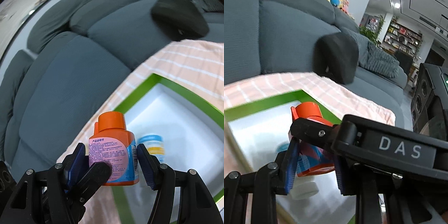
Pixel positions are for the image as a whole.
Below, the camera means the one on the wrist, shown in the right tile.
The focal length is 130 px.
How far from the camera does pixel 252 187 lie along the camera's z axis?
0.185ft

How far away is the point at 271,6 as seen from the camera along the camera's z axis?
34.3 centimetres

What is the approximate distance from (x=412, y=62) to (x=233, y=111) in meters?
2.620

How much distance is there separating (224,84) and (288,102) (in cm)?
20.6

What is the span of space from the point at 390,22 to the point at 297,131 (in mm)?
4602

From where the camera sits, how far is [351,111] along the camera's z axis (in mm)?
450

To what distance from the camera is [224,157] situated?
0.164 meters

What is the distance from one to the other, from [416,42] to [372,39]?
2796 mm

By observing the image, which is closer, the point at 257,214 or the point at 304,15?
the point at 257,214

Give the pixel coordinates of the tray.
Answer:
(266, 105)

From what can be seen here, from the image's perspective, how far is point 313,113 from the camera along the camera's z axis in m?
0.130

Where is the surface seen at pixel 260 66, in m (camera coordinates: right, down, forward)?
(-0.267, -0.164, 0.399)

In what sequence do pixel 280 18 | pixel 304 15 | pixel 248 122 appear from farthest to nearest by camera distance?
pixel 304 15 → pixel 280 18 → pixel 248 122

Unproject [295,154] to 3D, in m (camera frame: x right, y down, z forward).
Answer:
(-0.028, 0.030, 0.088)

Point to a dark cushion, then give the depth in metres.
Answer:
(337, 57), 0.588 metres

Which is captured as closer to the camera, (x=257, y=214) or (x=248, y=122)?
(x=257, y=214)

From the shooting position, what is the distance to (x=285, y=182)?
2.49 inches

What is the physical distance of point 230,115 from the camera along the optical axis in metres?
0.181

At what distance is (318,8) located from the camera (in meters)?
0.651
